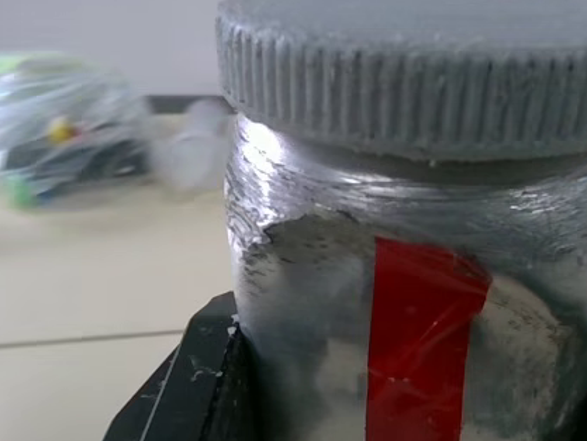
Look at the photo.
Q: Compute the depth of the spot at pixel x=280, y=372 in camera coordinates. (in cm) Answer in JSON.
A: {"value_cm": 6.8}
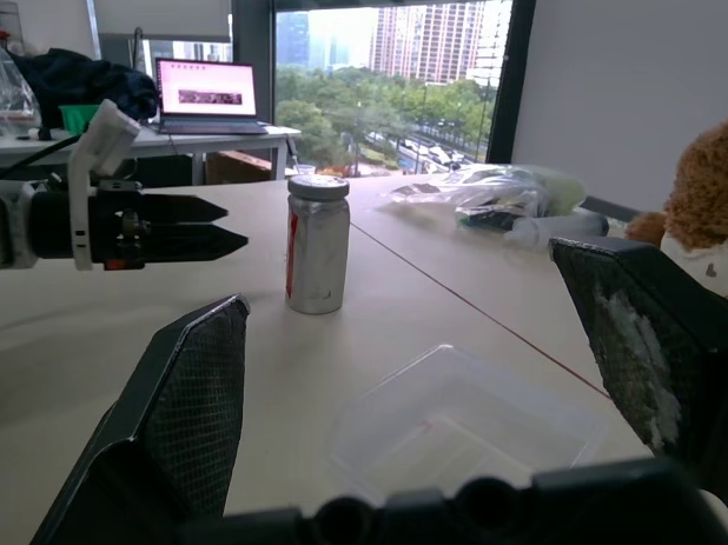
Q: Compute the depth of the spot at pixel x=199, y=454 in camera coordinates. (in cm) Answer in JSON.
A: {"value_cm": 7.0}
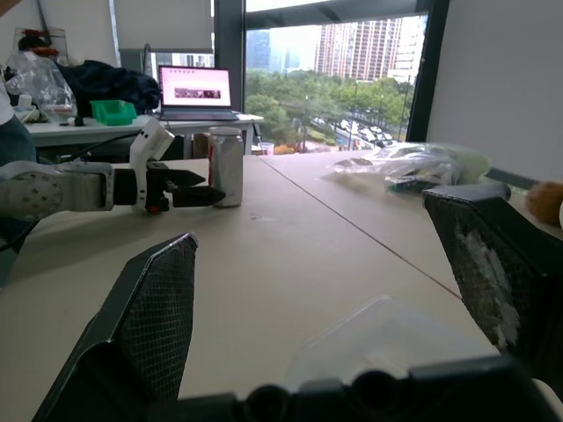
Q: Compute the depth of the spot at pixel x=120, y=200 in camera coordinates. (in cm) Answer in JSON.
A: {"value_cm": 43.3}
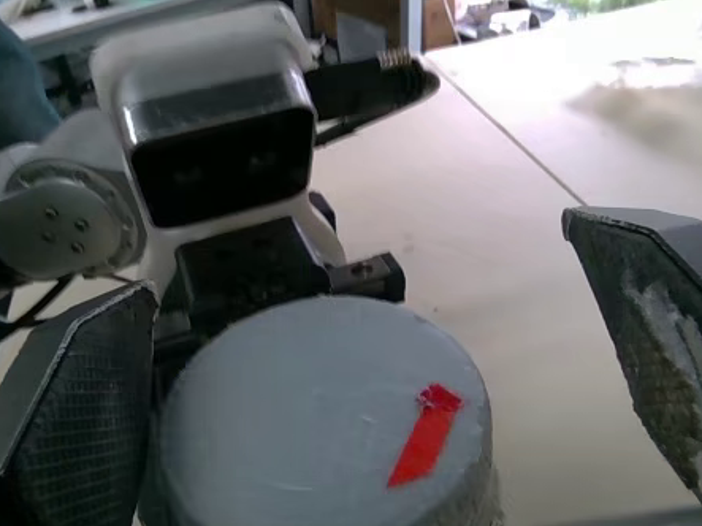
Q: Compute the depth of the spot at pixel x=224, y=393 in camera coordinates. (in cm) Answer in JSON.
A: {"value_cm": 8.8}
